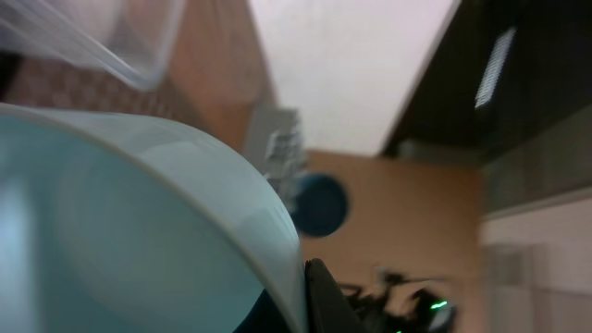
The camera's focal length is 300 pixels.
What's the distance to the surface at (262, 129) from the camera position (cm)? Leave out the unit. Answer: 63.2
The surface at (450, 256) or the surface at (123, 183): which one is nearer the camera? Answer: surface at (123, 183)
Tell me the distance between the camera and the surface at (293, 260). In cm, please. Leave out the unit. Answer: 8.3
